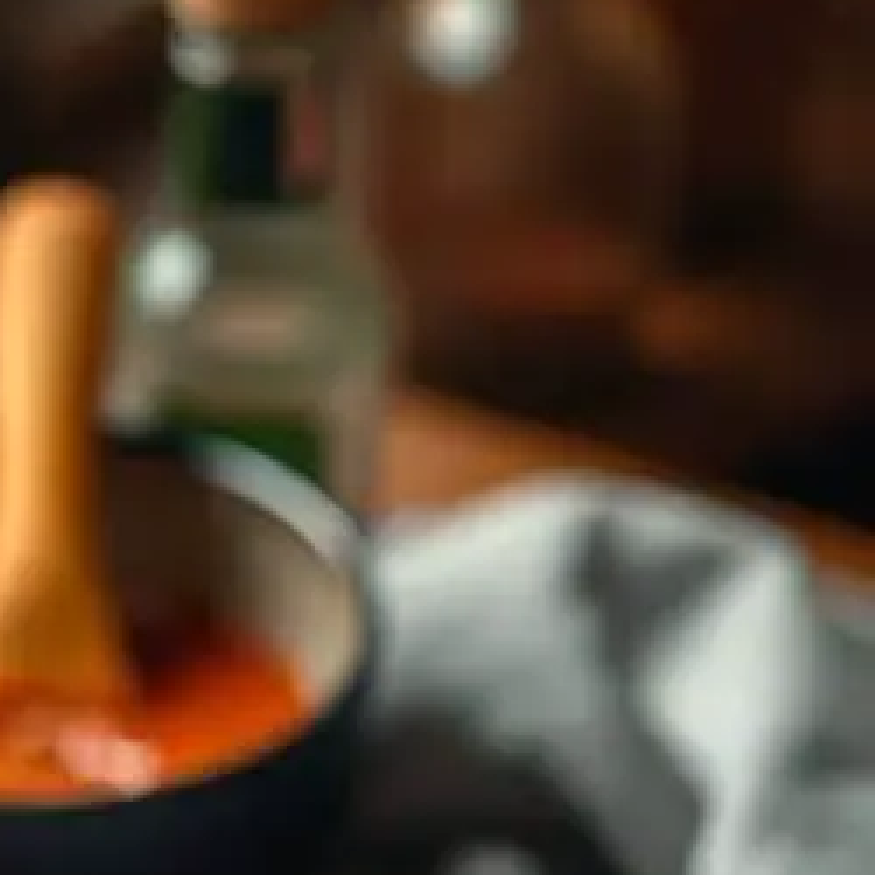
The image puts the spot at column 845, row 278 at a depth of 180 centimeters.
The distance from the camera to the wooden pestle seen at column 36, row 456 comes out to 147 centimeters.
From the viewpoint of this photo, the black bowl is 140 centimeters away.
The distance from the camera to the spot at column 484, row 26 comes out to 168 centimeters.
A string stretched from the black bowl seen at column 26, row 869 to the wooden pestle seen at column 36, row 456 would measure 12 centimeters.
